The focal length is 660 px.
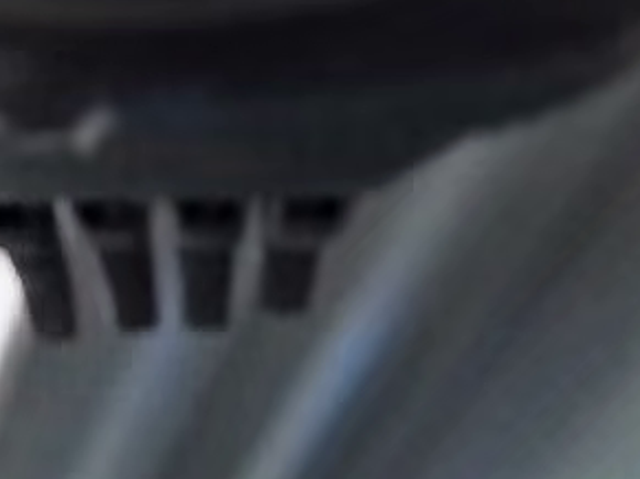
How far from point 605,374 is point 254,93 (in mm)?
209

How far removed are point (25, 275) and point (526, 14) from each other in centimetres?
7.7

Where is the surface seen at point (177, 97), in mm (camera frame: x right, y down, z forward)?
(-13, -12, 59)

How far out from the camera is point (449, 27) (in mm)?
59

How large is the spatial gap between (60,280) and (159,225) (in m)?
0.02

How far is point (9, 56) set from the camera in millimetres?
53

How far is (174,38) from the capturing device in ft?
0.18

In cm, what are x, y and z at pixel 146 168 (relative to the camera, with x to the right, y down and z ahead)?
(-1.7, -0.7, 6.6)

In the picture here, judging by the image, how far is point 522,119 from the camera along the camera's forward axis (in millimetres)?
69

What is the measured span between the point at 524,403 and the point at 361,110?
20.6 centimetres

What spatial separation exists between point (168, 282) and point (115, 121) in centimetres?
5.9

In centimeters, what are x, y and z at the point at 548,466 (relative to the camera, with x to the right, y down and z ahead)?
(7.9, 8.1, 24.4)

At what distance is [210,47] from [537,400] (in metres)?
0.22

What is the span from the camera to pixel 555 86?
0.07 metres

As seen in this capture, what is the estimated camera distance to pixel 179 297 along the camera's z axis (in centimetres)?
11.6

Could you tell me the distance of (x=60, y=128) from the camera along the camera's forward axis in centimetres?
5.8

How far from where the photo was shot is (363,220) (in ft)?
0.83

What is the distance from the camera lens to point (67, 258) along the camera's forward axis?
10.0 cm
